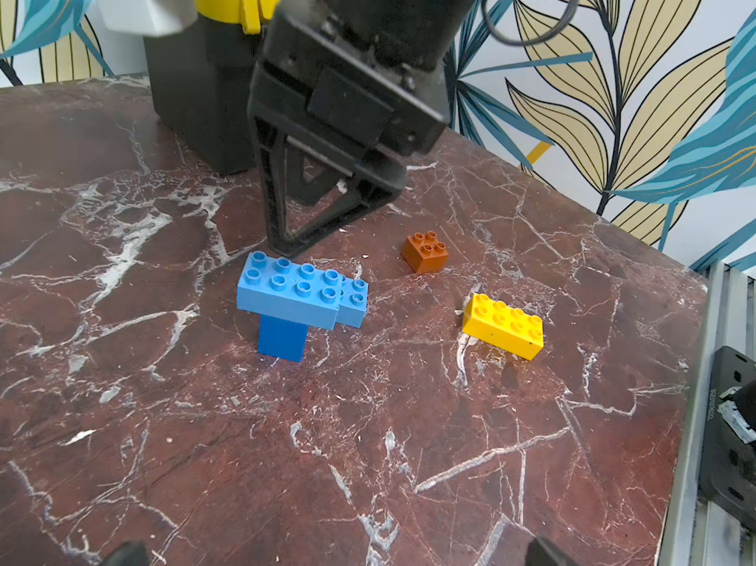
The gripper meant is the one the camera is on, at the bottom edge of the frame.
How much space is there between your fingertips and the yellow brick at (x=504, y=325)? Reply in plain English.
The yellow brick at (x=504, y=325) is located 28.0 centimeters from the end effector's fingertips.
lateral offset of the orange brick at (x=424, y=253) from the gripper fingers? Reply in plain English.
The off-center distance of the orange brick at (x=424, y=253) from the gripper centerline is 8.7 centimeters right.
What's the approach-axis offset to the orange brick at (x=424, y=253) from the fingertips? Reply in plain English.
In the pointing direction, the distance still to close between the jaws and the orange brick at (x=424, y=253) is 29.8 centimeters.
